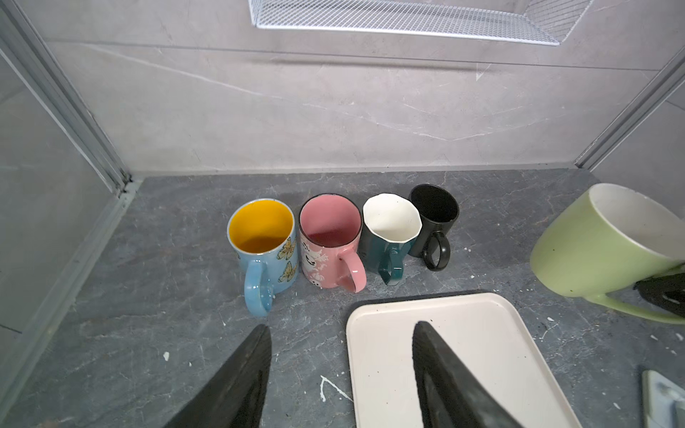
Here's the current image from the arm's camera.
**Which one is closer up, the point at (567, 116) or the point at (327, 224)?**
point at (327, 224)

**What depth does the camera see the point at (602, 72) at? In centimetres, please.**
51.6

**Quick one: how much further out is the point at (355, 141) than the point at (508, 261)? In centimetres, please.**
10.6

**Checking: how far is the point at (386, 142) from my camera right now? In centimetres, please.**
56.4

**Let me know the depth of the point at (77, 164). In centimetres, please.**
44.3

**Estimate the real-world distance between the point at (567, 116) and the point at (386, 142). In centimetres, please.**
45.1

